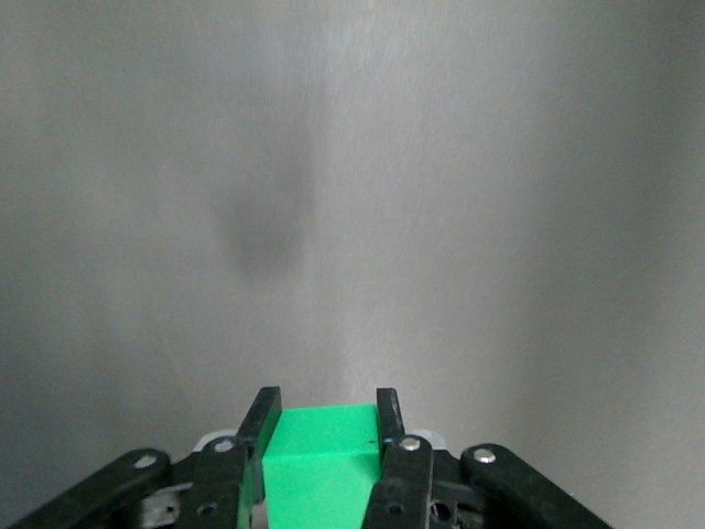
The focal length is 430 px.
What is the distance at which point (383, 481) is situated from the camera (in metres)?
0.09

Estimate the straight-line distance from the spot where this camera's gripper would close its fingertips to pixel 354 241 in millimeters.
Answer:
118

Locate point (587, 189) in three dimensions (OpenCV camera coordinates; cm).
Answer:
(14.5, -5.0, 26.6)

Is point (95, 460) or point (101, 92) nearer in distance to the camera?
point (101, 92)

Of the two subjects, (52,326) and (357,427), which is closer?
(357,427)

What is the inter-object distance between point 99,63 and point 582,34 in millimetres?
263

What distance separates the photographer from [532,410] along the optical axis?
297 millimetres

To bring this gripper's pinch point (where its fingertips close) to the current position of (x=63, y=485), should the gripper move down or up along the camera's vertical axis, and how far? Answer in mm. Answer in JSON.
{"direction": "down", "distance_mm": 71}

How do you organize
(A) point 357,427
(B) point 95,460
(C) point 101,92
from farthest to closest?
(B) point 95,460 > (C) point 101,92 > (A) point 357,427

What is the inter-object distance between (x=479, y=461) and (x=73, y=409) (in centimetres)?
24.7

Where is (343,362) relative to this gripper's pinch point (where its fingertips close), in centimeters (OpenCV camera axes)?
(0.2, -0.4, 10.3)

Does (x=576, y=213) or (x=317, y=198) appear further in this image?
(x=576, y=213)

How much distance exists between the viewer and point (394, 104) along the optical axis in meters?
0.24

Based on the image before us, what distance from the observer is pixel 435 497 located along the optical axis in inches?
4.16

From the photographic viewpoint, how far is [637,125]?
0.856 ft

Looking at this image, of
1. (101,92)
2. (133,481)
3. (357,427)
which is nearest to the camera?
(133,481)

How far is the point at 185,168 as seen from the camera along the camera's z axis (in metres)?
0.23

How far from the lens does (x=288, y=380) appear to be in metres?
0.27

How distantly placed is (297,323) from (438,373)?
9.8 cm

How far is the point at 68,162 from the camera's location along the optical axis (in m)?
0.22

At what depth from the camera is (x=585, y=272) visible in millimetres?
279

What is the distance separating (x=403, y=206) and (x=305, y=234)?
6.0cm

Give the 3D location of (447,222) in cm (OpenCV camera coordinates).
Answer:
(5.5, -2.8, 25.7)

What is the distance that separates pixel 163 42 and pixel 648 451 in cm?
42.0

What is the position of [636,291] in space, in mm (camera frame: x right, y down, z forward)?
(190, 15, 287)

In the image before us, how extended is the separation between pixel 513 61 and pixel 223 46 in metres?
0.16

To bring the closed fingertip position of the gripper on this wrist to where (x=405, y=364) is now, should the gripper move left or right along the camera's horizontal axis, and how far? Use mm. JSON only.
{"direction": "right", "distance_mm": 42}
